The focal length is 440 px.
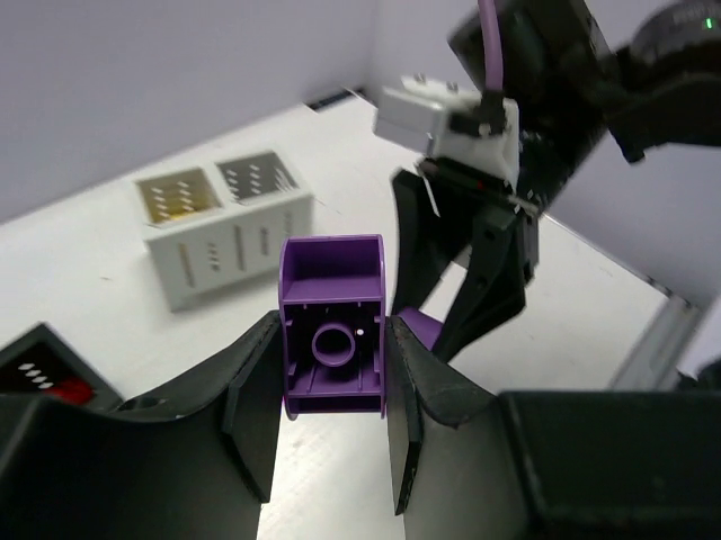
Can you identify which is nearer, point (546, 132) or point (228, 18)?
point (546, 132)

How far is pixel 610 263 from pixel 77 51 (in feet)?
2.612

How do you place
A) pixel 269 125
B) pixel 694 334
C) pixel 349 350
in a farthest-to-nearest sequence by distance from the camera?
pixel 269 125 → pixel 694 334 → pixel 349 350

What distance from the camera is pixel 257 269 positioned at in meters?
0.563

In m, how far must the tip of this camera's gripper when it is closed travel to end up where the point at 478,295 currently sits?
0.135

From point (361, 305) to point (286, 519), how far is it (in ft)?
1.198

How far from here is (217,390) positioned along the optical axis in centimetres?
8.2

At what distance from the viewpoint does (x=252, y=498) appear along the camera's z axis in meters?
0.095

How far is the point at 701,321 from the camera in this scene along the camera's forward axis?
638mm

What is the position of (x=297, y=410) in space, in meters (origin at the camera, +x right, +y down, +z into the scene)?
(-0.018, 0.045, 0.146)

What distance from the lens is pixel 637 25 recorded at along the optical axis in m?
0.574

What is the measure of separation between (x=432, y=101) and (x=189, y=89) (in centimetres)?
58.9

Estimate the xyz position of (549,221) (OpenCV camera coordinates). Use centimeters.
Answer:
(32.8, -8.9, 73.2)

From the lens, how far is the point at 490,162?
0.757 ft

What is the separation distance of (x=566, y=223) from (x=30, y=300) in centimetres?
81.2

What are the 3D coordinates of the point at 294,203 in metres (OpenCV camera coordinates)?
(-0.066, -0.082, 0.508)

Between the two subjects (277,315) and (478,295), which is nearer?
(277,315)

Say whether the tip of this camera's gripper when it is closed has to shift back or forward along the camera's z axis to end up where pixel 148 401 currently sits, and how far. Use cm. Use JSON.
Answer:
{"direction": "back", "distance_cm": 7.4}

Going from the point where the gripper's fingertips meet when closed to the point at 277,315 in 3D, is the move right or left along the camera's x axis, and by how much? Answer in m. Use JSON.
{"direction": "left", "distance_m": 0.018}

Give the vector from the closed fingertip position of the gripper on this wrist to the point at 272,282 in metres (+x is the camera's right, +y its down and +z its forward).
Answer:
(-0.100, -0.005, 0.437)

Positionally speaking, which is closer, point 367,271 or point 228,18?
point 367,271

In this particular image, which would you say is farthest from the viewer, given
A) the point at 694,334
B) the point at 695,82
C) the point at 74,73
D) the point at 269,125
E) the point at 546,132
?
the point at 269,125

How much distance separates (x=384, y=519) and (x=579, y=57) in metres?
0.417

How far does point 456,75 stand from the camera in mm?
791

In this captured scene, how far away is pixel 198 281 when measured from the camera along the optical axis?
1.717 feet

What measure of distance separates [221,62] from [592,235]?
26.42 inches

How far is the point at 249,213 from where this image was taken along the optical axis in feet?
1.593
